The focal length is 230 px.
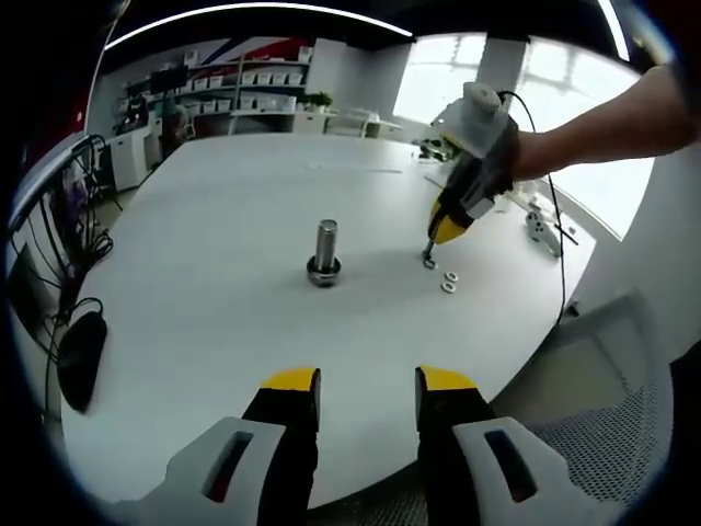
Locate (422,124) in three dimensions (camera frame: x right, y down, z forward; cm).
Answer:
(115.6, -279.1, 385.0)

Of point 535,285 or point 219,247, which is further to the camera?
point 535,285

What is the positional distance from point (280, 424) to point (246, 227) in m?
0.295

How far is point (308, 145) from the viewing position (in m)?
0.753

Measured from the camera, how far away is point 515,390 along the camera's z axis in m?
0.179

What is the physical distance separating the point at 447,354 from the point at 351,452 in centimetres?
13.0

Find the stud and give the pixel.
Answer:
(325,249)

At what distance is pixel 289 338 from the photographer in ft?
0.622

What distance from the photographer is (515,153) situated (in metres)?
0.185

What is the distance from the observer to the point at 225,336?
0.566 ft

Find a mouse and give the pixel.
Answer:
(80, 358)

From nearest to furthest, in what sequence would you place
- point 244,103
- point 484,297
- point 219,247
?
1. point 219,247
2. point 484,297
3. point 244,103

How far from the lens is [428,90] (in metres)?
3.399

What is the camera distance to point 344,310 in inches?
8.90

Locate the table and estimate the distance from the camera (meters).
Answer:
(219, 318), 0.184 meters

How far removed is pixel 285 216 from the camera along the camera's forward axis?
13.38 inches

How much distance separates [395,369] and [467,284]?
0.175 m

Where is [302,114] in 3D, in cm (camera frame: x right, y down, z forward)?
(-75.7, -189.9, 238.5)

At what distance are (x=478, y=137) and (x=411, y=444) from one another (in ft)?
0.894

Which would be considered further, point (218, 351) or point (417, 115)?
point (417, 115)
